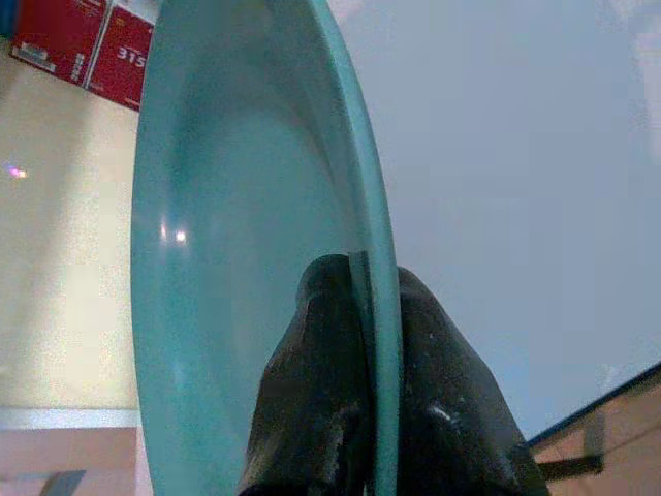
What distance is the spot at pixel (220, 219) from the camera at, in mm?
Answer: About 174 millimeters
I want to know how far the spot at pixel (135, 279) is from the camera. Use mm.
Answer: About 217 millimeters
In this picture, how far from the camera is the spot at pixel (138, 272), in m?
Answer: About 0.216 meters
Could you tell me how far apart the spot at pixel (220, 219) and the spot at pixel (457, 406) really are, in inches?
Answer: About 5.4 inches
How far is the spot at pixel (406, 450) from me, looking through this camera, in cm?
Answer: About 5.9 centimeters
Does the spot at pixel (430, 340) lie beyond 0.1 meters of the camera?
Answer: No
